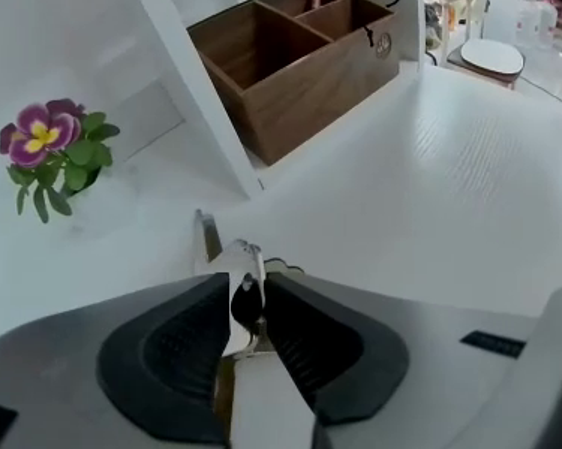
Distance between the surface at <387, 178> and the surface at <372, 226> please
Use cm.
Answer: 4.1
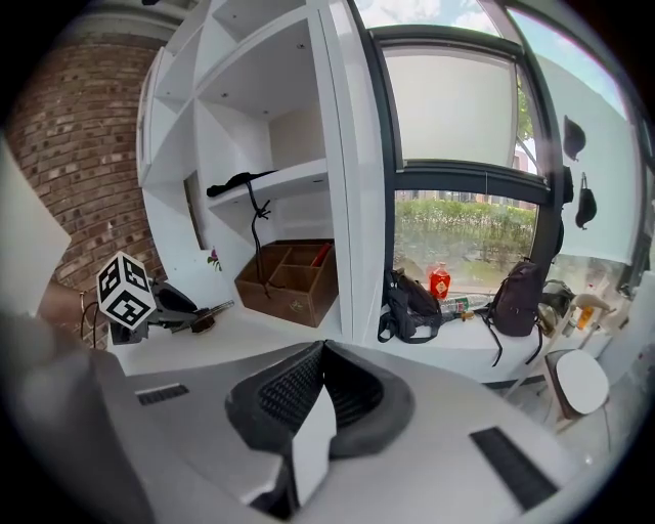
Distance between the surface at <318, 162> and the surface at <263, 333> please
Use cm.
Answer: 28.1
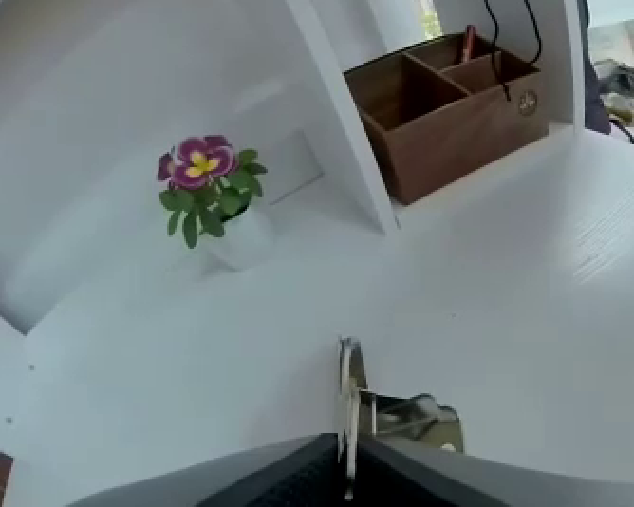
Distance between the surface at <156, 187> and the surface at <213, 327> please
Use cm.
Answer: 34.5
